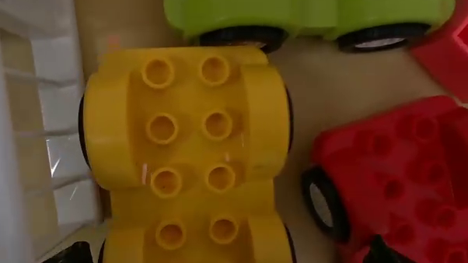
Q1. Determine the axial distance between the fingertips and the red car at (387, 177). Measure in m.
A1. 0.013 meters

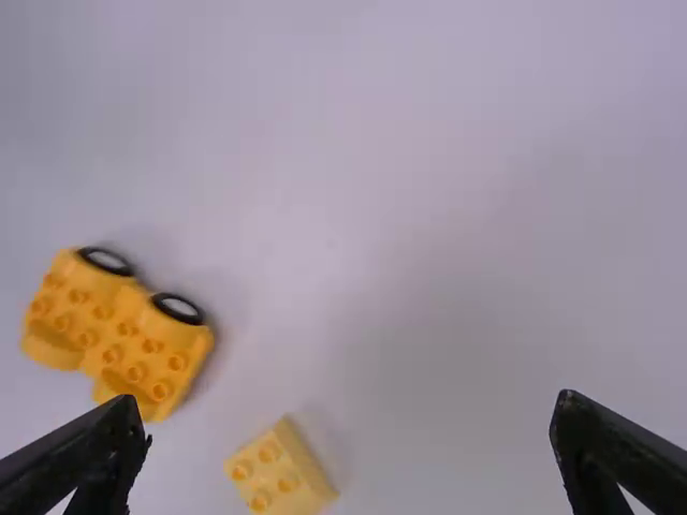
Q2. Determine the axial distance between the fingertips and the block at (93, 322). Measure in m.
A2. 0.105 meters

